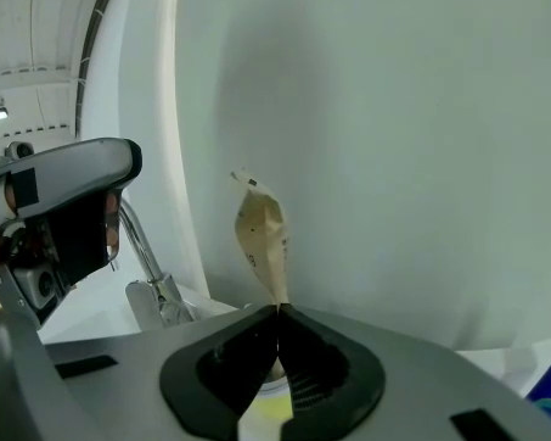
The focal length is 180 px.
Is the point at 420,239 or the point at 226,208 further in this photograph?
the point at 226,208

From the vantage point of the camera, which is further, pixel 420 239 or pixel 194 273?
pixel 194 273

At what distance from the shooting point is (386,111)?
0.210m

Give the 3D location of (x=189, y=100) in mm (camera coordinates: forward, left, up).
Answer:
(410, 233, 318)

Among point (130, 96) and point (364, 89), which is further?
point (130, 96)

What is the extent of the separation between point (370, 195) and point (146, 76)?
640 mm

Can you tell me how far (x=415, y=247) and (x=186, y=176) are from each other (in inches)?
21.71

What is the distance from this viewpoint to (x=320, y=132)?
0.271 m

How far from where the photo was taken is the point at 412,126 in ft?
0.647

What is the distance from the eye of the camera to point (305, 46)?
0.766 feet

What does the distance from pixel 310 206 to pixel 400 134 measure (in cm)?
18.3

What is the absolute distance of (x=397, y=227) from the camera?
250 millimetres

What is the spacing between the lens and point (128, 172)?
9.3cm

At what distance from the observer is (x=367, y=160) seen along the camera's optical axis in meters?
0.246

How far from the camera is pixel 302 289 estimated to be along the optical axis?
0.381 metres

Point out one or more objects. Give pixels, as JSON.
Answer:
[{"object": "beige toiletry tube", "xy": [262, 238]}]

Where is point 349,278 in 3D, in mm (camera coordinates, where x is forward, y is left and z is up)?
(319, -137, -108)

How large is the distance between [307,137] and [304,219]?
14.6 centimetres
